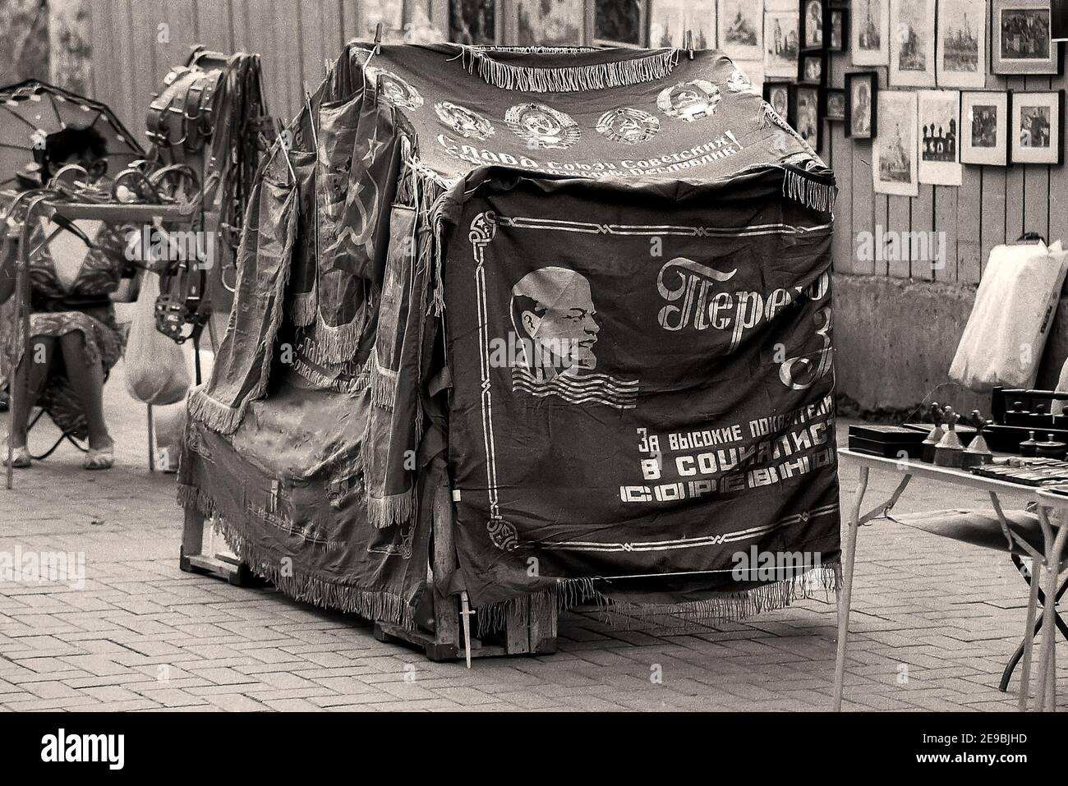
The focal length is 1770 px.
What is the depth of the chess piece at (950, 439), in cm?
535.2
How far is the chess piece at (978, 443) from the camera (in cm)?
531.2
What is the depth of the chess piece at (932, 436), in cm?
549.2
